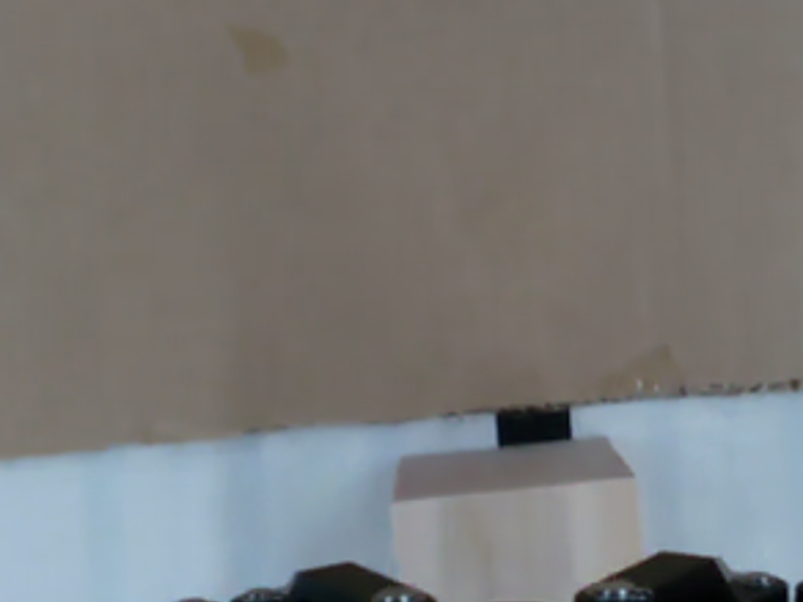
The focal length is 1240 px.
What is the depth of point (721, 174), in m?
0.350
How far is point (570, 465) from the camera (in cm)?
32.0
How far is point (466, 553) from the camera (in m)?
0.300
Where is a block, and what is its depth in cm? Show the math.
Pixel: (518, 529)
Endpoints: (394, 540), (640, 516)
Span in pixels = √((640 - 394)² + (540 - 516)²) = 247 px
Real span ≈ 6.0 cm
Depth = focal length · real span / span in pixels = 1240 · 6.0 / 247 = 30.1 cm
